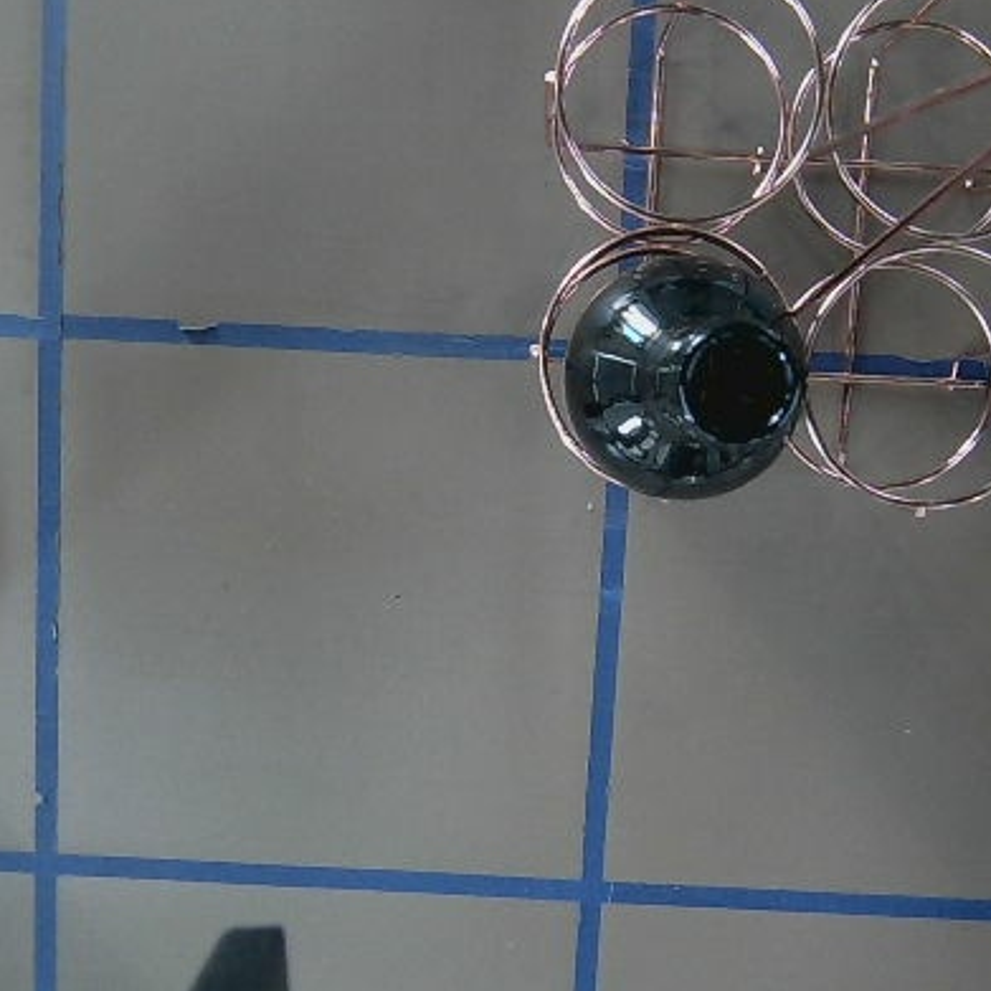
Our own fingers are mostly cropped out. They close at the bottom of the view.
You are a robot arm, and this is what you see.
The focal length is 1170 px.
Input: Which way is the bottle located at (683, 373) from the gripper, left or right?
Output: Right, that's it.
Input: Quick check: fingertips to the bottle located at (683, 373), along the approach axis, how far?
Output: 0.093 m from the fingertips.
